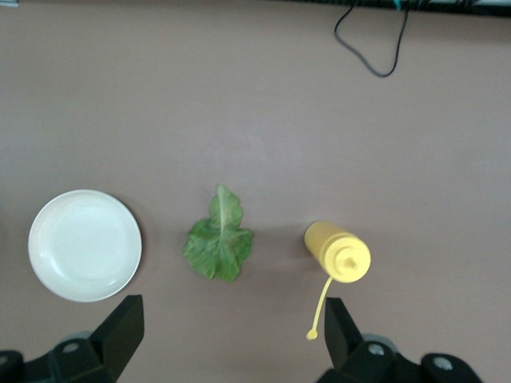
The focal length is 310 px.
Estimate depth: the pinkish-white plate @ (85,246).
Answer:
561 mm.
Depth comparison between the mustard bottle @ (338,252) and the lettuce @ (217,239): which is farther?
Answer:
The lettuce.
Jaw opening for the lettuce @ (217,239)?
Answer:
111 mm.
